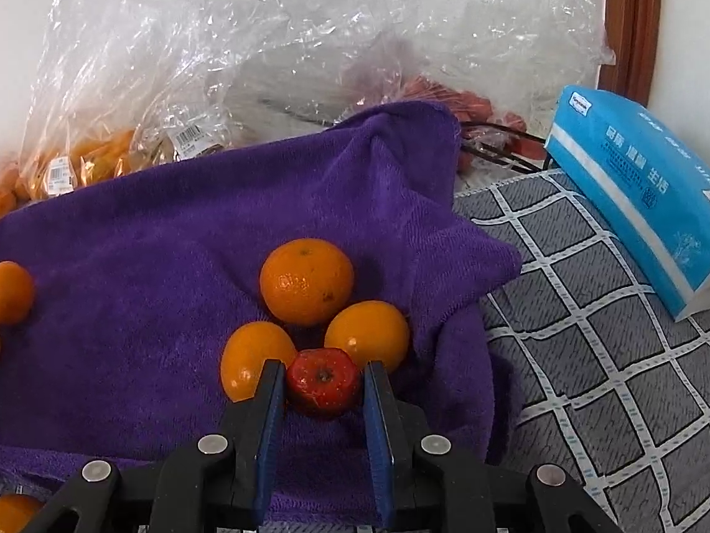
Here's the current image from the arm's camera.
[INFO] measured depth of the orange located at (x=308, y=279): 6 inches
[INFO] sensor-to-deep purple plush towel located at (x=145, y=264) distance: 9 inches
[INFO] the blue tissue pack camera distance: 6 inches
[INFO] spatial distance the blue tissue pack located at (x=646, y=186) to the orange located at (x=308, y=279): 7 inches
